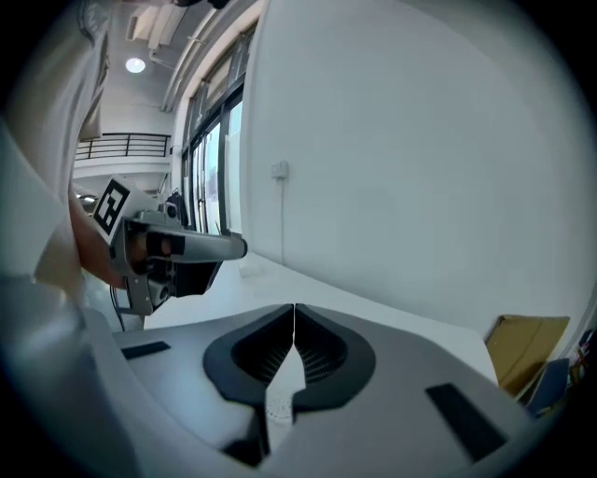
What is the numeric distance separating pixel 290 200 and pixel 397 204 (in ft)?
1.523

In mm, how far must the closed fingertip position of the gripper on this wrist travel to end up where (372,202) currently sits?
476

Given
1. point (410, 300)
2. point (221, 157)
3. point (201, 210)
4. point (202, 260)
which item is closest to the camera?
point (202, 260)

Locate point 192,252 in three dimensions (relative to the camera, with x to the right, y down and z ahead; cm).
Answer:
(-9.8, 1.5, 11.3)

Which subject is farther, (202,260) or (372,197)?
(372,197)

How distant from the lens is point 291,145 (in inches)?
24.17

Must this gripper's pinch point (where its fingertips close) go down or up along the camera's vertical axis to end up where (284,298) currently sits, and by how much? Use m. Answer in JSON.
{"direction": "down", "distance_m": 0.155}

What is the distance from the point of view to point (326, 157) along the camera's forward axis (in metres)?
0.529

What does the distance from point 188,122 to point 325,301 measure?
15.843 ft

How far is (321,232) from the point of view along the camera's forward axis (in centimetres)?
60.6

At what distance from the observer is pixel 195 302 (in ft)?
1.267

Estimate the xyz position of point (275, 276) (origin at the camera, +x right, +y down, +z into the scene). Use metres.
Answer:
(-0.098, 0.176, 0.590)

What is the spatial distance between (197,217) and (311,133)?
9.576 ft

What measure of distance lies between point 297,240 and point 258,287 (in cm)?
29.2

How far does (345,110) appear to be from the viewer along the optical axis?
0.435 m

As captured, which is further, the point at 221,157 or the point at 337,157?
the point at 221,157

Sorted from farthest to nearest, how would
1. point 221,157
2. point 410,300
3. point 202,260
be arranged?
point 221,157
point 410,300
point 202,260

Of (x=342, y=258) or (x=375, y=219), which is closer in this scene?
(x=375, y=219)

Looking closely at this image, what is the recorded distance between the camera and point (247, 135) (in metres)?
0.784

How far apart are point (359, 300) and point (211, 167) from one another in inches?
95.98

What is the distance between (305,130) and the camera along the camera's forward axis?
55.6cm

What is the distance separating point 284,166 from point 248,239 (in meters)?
0.530

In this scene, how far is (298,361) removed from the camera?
23.0cm

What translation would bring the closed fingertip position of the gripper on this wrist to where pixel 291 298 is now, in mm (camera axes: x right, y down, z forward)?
(-16, 154, 339)

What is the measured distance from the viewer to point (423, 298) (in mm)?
384

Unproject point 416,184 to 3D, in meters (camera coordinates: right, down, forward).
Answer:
(0.381, -0.167, 0.360)

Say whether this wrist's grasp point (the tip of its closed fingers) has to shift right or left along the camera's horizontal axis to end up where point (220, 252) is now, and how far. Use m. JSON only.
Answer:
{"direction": "left", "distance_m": 0.071}
